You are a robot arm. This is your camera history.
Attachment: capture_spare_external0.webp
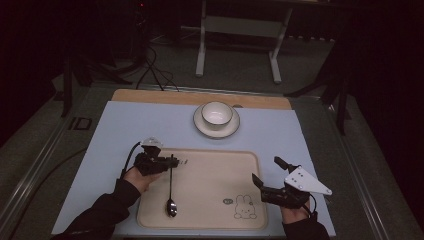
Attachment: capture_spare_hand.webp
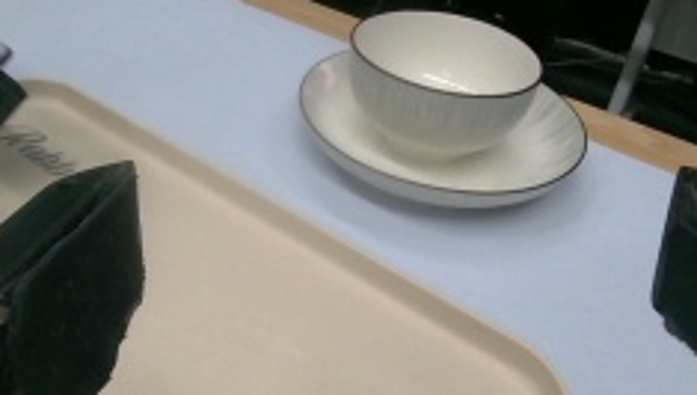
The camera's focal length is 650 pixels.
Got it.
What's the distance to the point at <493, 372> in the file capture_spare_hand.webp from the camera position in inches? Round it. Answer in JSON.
{"estimate_in": 11}
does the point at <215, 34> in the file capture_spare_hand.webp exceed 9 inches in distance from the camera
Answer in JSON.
{"estimate": true}
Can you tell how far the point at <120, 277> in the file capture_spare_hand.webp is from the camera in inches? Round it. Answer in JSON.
{"estimate_in": 3}
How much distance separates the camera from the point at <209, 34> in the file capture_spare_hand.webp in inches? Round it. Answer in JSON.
{"estimate_in": 21}
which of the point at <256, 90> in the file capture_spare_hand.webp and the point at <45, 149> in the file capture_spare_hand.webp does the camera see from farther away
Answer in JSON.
{"estimate": "point at <256, 90> in the file capture_spare_hand.webp"}
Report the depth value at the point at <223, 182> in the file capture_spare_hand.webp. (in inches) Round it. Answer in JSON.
{"estimate_in": 14}
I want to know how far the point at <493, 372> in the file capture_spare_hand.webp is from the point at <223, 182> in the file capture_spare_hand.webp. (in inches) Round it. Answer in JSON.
{"estimate_in": 7}
